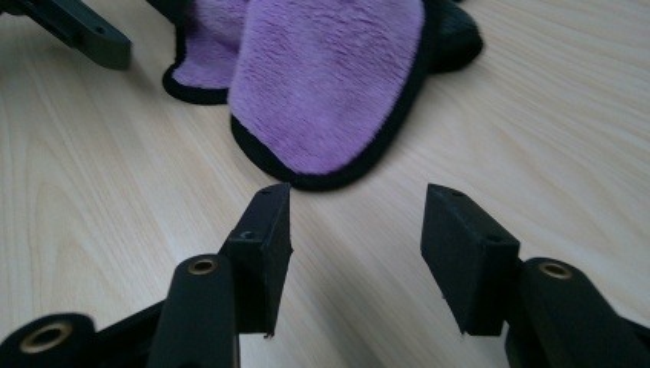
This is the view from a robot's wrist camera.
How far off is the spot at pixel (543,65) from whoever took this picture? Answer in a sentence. I'd estimate 18.0 centimeters.
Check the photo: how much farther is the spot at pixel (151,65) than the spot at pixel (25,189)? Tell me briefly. Looks like 4.9 centimeters.
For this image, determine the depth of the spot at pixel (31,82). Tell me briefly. Approximately 21.7 centimeters.
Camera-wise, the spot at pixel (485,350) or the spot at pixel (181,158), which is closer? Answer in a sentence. Pretty sure it's the spot at pixel (485,350).
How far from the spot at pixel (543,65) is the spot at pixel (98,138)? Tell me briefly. Best guess: 24.6 centimeters.
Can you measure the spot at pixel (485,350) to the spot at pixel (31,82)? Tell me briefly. Close to 29.4 centimeters.
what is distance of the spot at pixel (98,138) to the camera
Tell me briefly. Depth: 18.1 centimeters.
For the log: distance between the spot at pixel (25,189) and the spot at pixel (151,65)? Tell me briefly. Straight line: 10.1 centimeters.
